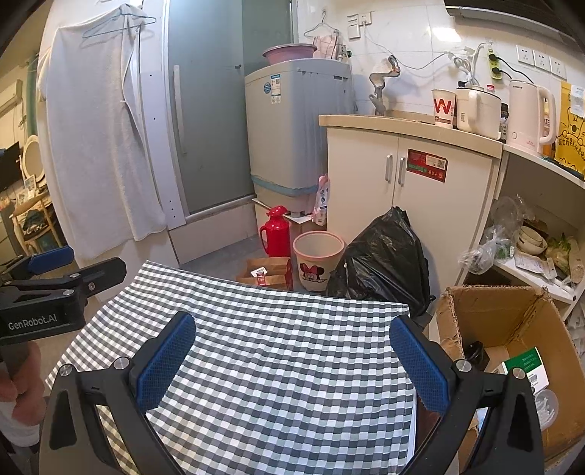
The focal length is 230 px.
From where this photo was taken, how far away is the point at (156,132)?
0.992 metres.
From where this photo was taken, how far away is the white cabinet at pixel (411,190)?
0.728 metres.
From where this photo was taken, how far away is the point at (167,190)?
1.166 metres.
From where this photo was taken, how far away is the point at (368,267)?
0.797 metres.
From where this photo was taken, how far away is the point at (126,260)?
1.100 metres.
